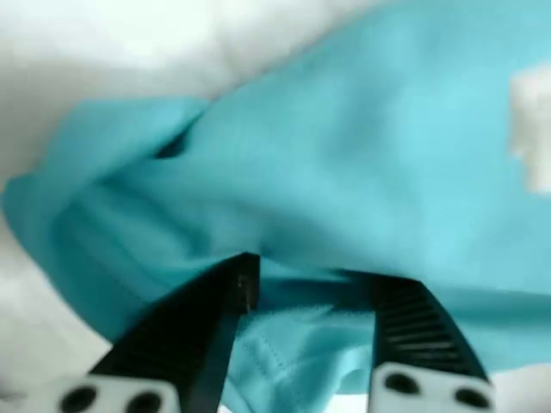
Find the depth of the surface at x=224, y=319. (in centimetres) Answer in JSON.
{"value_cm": 10.1}

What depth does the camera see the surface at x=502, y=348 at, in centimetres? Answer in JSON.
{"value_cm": 13.8}

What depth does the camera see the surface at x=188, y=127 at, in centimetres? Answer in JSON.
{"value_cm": 9.7}

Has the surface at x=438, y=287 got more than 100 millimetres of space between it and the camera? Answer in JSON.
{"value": true}

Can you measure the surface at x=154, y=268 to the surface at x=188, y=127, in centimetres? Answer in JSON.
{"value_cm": 4.4}

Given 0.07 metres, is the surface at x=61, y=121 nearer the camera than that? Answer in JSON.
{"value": false}

